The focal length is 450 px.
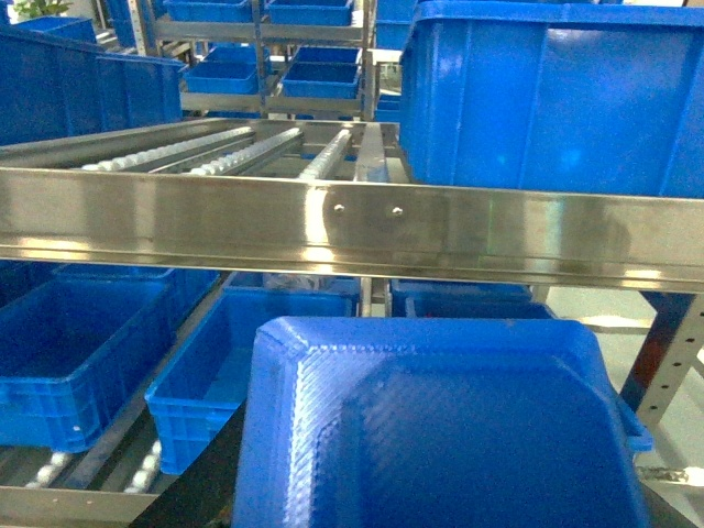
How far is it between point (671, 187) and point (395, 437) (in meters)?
0.483

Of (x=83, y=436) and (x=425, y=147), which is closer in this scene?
(x=425, y=147)

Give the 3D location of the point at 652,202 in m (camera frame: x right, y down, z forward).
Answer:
(0.279, -0.070, 0.425)

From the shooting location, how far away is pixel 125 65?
3.113 feet

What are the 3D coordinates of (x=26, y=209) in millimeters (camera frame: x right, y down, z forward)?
(-340, -68, 449)

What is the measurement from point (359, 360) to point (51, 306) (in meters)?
1.281

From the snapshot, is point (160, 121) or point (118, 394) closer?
point (118, 394)

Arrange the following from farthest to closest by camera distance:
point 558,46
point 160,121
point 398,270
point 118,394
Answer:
point 160,121 > point 118,394 > point 398,270 > point 558,46

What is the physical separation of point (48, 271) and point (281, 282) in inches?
28.32

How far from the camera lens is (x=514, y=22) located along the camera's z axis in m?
0.376

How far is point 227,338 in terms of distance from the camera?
107.7 cm

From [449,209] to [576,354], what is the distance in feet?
1.209

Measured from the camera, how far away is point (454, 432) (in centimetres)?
6.6

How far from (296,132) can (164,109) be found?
33.6 centimetres

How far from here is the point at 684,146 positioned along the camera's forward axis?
41.4 centimetres

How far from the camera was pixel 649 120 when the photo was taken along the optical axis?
1.334ft

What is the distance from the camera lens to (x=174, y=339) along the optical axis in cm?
112.9

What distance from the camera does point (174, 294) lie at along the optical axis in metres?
1.150

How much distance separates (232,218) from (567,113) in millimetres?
333

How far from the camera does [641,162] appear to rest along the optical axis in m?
0.422

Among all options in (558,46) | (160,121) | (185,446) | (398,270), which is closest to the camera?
(558,46)

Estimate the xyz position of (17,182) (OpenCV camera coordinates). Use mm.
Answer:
(-340, -93, 437)

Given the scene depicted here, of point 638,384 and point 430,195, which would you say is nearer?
point 430,195
